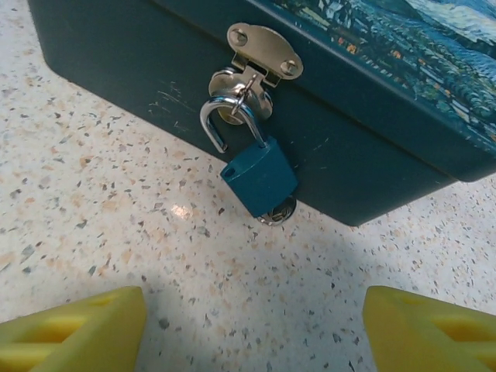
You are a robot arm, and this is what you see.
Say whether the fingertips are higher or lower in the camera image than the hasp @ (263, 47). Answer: lower
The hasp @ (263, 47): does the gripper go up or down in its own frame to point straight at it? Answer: up
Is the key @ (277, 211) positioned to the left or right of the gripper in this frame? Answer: right
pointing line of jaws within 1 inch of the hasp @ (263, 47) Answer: no
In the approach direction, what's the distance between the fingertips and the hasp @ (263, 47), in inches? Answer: 1.0 inches
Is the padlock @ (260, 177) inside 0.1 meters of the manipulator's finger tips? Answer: yes
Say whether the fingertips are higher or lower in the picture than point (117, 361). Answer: higher
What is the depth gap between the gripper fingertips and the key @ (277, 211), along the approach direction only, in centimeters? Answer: 5.1 centimeters
